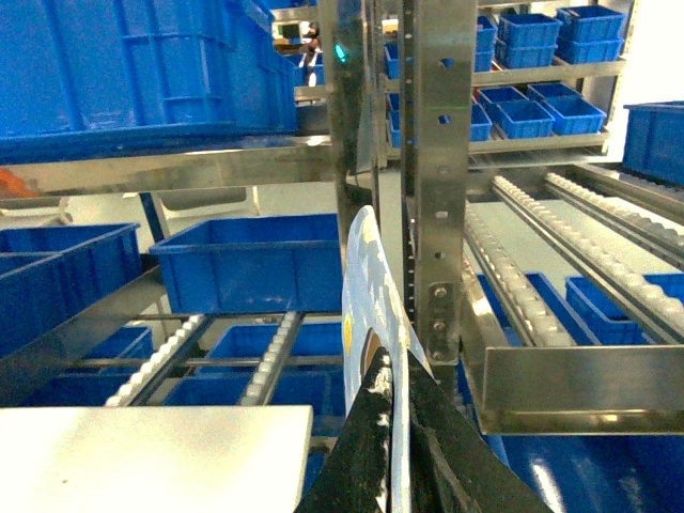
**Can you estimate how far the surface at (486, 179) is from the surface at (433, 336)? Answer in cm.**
About 75 cm

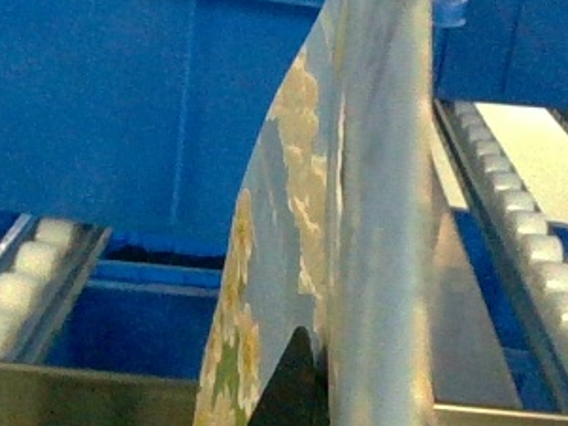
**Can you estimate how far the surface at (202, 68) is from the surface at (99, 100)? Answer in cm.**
About 6 cm

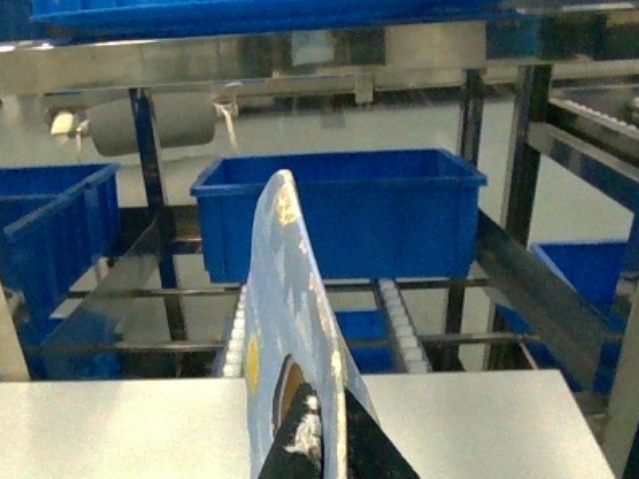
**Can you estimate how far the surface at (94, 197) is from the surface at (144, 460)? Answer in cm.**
About 71 cm

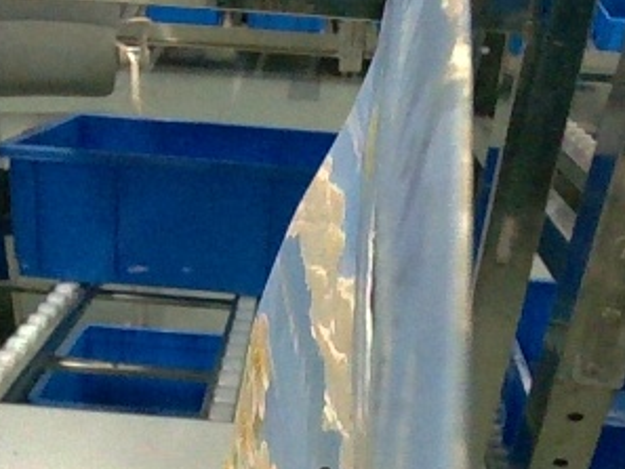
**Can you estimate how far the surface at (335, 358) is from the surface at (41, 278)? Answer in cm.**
About 97 cm

